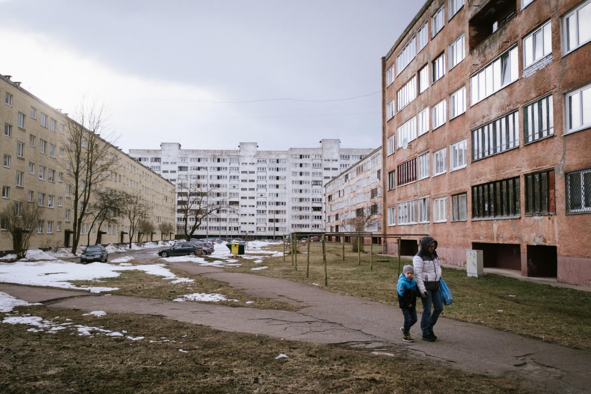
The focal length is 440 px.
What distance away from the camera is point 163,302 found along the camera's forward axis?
40.0ft

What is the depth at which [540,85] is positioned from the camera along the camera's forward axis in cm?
1723

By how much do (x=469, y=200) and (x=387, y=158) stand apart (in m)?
13.9

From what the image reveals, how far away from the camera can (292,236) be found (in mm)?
27812

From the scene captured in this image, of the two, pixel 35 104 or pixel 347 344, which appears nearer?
pixel 347 344

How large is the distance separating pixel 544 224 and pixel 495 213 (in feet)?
12.5

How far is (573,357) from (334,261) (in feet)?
76.4

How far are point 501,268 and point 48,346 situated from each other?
20415 millimetres

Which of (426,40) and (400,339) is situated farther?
(426,40)

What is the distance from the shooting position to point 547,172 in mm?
16875

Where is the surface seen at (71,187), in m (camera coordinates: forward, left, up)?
(54.19, 27.64, 1.20)

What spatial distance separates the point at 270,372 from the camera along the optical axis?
18.4 feet

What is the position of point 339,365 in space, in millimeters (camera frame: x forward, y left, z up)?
(5898, -597, -2262)

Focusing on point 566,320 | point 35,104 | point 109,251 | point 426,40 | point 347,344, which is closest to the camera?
point 347,344

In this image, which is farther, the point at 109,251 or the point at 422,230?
the point at 109,251

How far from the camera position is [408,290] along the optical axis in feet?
25.1

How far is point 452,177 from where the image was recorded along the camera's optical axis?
25.0 m

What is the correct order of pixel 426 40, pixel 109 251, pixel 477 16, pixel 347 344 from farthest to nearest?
1. pixel 109 251
2. pixel 426 40
3. pixel 477 16
4. pixel 347 344

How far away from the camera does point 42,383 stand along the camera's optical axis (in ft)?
16.8

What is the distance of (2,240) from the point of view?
125ft

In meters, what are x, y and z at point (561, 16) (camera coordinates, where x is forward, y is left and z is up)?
(16.12, -9.74, 6.60)

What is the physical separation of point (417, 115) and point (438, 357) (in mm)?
25713

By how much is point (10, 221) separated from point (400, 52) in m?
33.5
